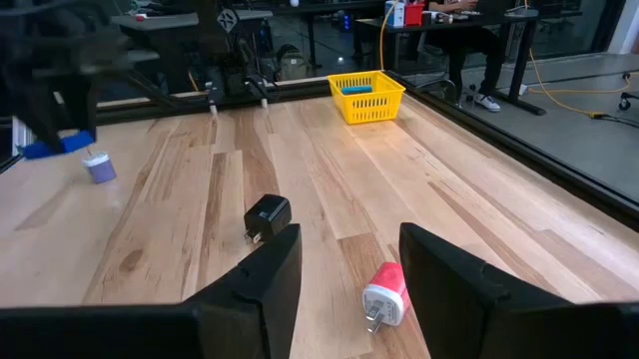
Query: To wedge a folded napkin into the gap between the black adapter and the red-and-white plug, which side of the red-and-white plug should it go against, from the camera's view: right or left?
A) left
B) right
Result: A) left
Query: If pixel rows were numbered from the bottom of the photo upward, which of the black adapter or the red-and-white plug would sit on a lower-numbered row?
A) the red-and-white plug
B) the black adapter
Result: A) the red-and-white plug
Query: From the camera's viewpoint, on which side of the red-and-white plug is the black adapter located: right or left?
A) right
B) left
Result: B) left
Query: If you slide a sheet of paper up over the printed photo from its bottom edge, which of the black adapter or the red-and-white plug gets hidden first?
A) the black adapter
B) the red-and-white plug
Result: B) the red-and-white plug
